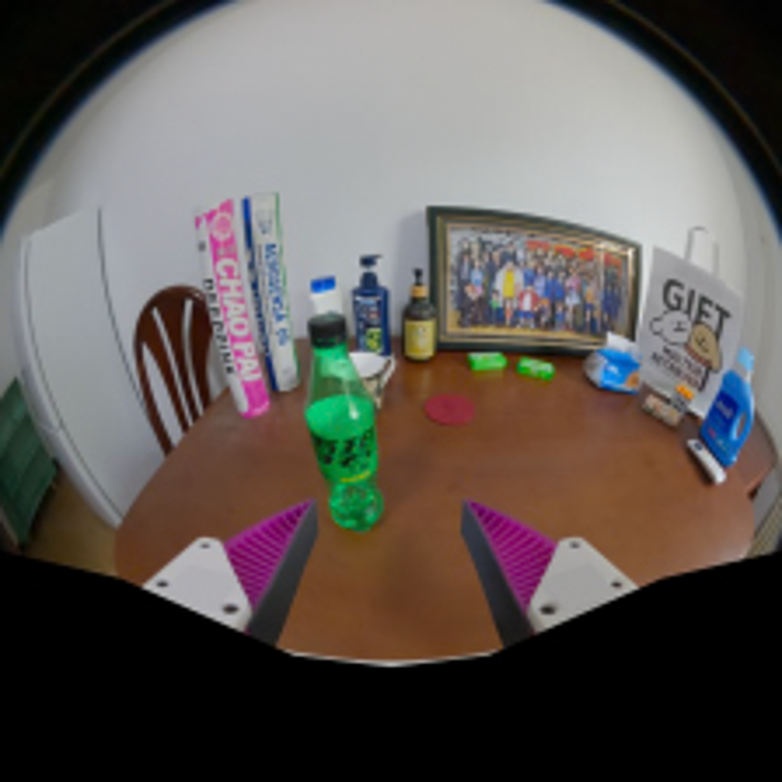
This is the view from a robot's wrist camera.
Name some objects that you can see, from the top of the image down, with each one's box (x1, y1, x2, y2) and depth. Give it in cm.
shuttlecock tube: [196, 199, 269, 419]; 36.0 cm
framed group photo: [426, 206, 642, 353]; 67.0 cm
dark blue pump bottle: [353, 255, 391, 356]; 61.1 cm
brown pump bottle: [401, 269, 436, 360]; 63.4 cm
brown wooden chair: [133, 286, 213, 454]; 70.2 cm
green soda bottle: [304, 314, 384, 531]; 24.9 cm
blue wipes pack: [583, 335, 642, 394]; 55.0 cm
small green box: [468, 353, 506, 370]; 65.8 cm
small green box: [517, 356, 555, 381]; 62.6 cm
red round coaster: [426, 394, 475, 426]; 53.9 cm

